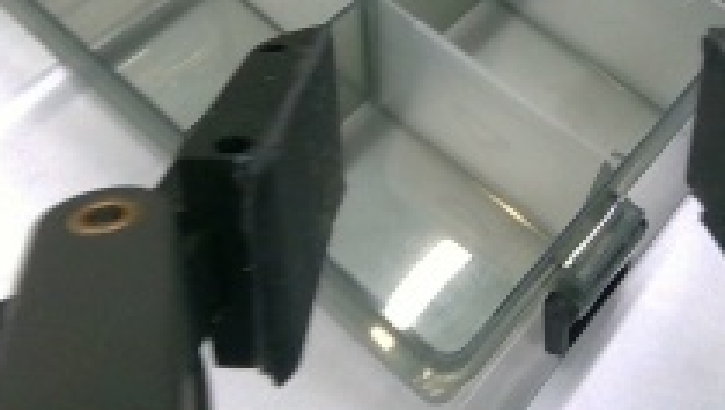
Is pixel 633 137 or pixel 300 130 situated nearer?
pixel 300 130

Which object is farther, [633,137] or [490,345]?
[633,137]

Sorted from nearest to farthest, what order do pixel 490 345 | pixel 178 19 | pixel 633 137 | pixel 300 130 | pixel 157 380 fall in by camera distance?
pixel 157 380, pixel 300 130, pixel 490 345, pixel 633 137, pixel 178 19

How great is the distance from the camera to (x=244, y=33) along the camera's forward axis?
20.3 centimetres

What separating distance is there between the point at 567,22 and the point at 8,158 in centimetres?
14.0

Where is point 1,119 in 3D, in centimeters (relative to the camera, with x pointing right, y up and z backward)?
(-8.6, 2.1, -19.5)

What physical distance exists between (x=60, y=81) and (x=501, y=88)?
117 millimetres

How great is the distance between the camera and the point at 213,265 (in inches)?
3.28

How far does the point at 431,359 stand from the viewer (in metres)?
0.12

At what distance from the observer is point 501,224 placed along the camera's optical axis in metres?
0.17

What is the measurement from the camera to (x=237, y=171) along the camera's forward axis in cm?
7.9

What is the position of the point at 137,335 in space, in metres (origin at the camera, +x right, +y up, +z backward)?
(-0.018, -0.010, -0.064)

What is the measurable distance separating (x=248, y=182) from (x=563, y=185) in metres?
0.09

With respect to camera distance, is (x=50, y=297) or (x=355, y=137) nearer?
(x=50, y=297)

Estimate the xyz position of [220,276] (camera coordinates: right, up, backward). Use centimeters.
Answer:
(-1.5, -0.7, -8.4)

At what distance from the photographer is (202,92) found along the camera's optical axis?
0.642 feet

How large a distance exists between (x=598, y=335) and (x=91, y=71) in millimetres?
118

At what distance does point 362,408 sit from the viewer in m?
0.16

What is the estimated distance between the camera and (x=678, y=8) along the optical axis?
0.514ft

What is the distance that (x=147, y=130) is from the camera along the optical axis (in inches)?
5.88

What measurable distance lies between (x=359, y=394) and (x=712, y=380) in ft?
0.25

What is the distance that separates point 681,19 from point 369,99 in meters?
0.08

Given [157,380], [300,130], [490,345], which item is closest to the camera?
[157,380]
